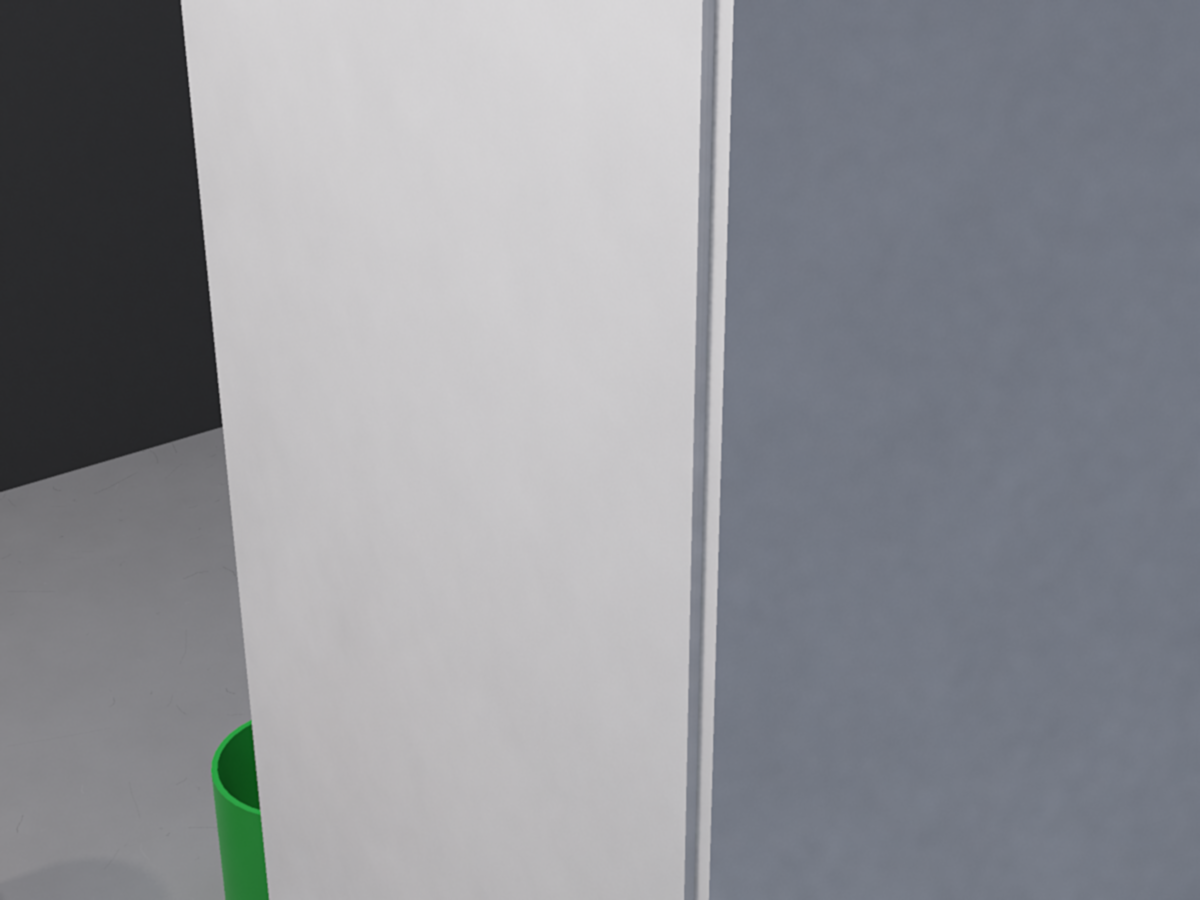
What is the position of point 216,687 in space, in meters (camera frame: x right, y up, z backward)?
(-0.227, -0.141, -1.358)

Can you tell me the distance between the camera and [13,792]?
1.273 m

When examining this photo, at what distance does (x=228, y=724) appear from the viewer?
132.6cm

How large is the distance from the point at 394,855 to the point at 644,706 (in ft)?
0.845

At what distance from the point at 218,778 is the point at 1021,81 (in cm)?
66.9

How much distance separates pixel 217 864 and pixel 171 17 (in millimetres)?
563

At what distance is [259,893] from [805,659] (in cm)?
56.3

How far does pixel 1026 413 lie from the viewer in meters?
0.653

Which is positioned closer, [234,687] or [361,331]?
[361,331]

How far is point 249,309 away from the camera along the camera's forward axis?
0.869m

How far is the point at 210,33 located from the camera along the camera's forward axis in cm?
82.7

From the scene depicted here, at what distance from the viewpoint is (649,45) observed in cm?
56.6

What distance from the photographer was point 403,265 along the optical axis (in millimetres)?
733

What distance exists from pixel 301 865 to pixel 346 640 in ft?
0.563

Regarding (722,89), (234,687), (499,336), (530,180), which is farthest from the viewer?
(234,687)

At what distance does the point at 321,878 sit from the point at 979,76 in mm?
530

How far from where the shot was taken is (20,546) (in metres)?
1.493

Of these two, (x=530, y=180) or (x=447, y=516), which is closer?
(x=530, y=180)

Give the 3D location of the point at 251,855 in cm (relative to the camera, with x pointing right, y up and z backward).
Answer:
(-17.1, -19.9, -112.8)

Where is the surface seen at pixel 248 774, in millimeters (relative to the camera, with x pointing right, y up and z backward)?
(-182, -168, -1185)

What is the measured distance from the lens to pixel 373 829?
35.66 inches

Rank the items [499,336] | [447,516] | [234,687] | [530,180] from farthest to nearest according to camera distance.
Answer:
[234,687]
[447,516]
[499,336]
[530,180]
